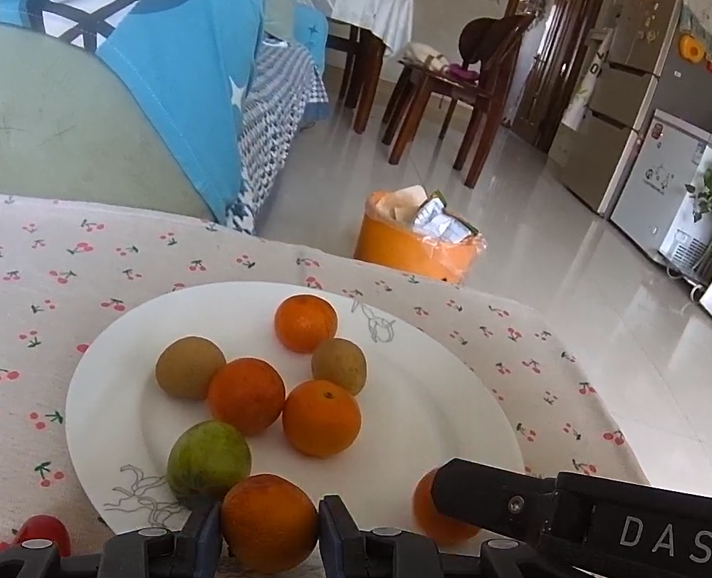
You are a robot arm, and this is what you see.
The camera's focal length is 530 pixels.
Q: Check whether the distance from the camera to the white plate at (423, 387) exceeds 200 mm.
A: yes
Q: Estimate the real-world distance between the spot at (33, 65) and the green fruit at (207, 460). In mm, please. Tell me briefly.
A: They're about 297 mm apart.
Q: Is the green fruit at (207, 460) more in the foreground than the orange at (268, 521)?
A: no
